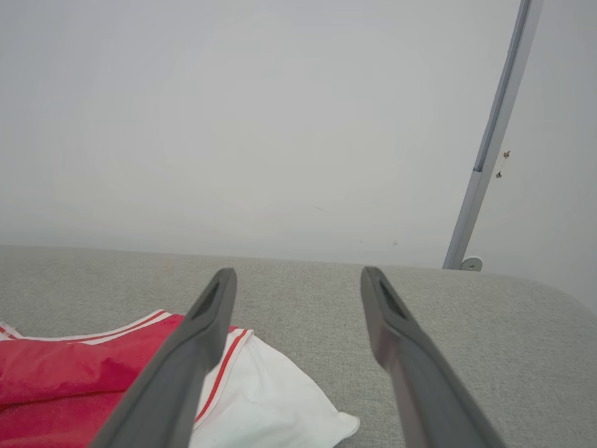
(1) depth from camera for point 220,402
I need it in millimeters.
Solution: 231 mm.
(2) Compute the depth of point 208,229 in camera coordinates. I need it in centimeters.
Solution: 58.4 cm.
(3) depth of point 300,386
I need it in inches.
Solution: 9.8 in.
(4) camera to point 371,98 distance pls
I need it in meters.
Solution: 0.477 m.
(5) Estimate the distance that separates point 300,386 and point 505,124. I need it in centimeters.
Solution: 55.1 cm.
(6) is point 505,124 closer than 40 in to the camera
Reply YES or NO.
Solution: YES.
